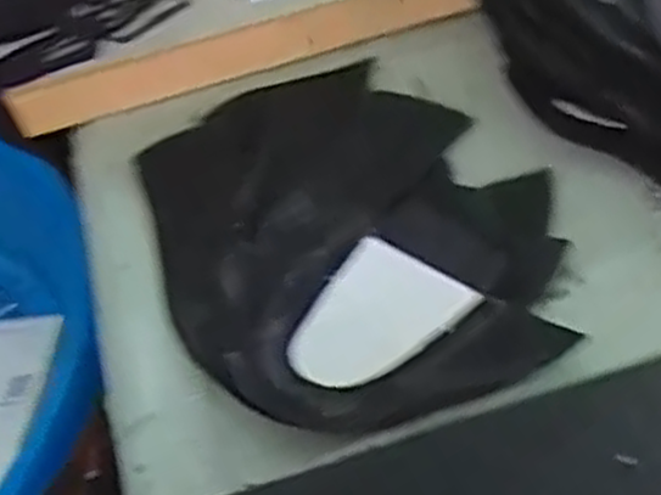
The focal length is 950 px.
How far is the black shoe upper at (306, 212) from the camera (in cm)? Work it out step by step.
Opposite edges: (164, 291), (549, 189)
True size ≈ 22.0 cm
Size in the image = √((549 − 164)² + (291 − 189)²) = 398 px
Distance from the camera = focal length × true size ÷ size in the image = 950 × 22.0 ÷ 398 = 52.5 cm
